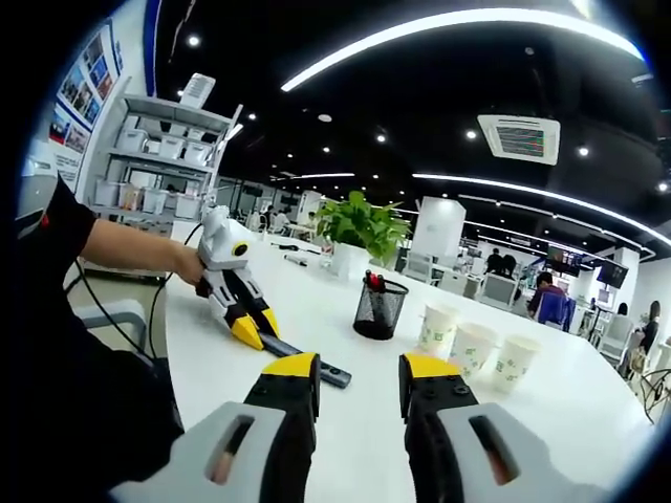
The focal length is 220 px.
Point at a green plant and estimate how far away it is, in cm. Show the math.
Position in the image: (358, 224)
Edges: (326, 205), (402, 238)
Apparent size = √((402 - 326)² + (238 - 205)²) = 83 px
True size ≈ 32.3 cm
Depth = focal length × true size / apparent size = 220 × 32.3 / 83 = 85.6 cm
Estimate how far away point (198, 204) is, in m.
1.874
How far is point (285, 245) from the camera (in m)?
1.271
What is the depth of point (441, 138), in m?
2.936
